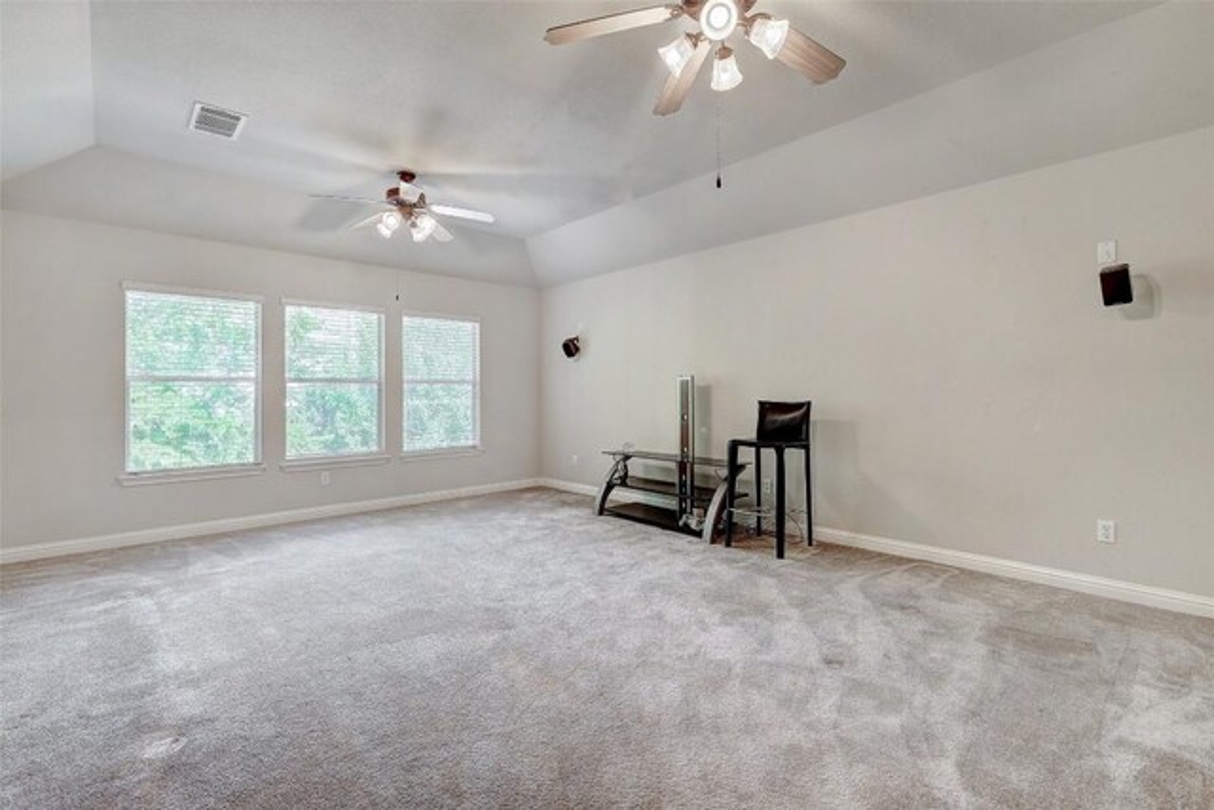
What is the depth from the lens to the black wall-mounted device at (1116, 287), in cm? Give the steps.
Opposite edges: (1113, 264), (1120, 306)
Real size parallel to the image plane ≈ 23.8 cm
Size in the image = √((1120 − 1113)² + (306 − 264)²) = 43 px
Focal length ≈ 560 px
Depth = focal length × real size / size in the image = 560 × 23.8 / 43 = 310.0 cm
